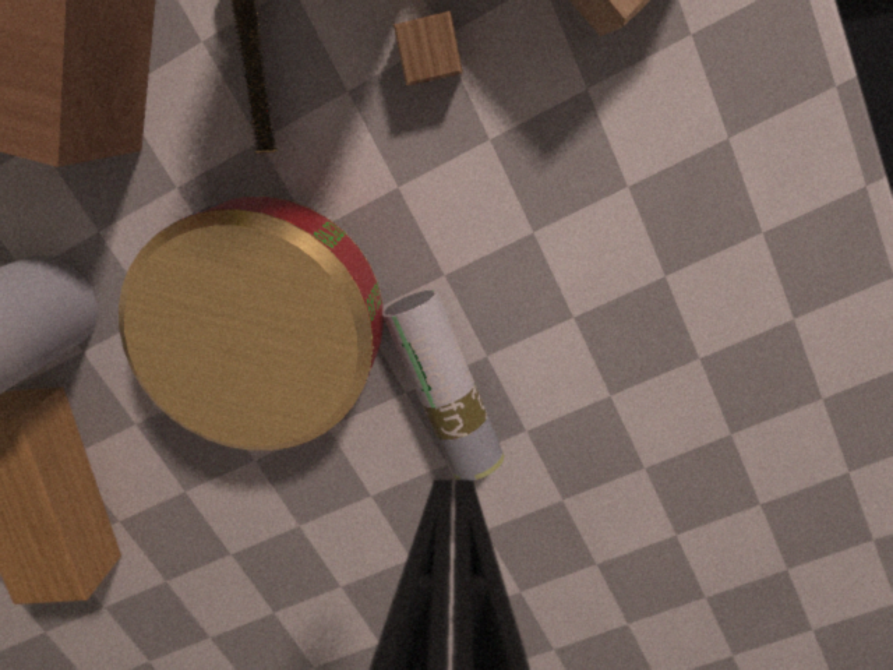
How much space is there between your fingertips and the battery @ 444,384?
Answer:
~10.9 cm
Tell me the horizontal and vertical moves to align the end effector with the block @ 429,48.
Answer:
0.9 cm to the left; 9.1 cm up
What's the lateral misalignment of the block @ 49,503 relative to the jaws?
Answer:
15.3 cm to the left
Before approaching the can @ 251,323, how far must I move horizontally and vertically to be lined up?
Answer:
6.6 cm to the left; 0.9 cm up
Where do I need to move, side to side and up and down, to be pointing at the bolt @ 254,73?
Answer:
6.4 cm to the left; 8.5 cm up
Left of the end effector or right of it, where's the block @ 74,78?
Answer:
left
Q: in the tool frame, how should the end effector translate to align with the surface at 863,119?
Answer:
13.1 cm to the right; 7.1 cm up
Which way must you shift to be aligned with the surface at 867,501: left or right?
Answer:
right
